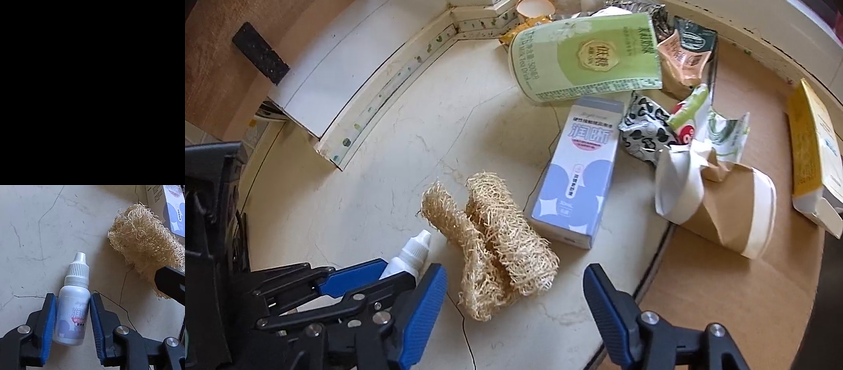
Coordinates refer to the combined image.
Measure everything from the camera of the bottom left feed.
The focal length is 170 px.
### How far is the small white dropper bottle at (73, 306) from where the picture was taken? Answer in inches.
About 4 inches

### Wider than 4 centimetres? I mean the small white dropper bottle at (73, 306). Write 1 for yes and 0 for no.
0

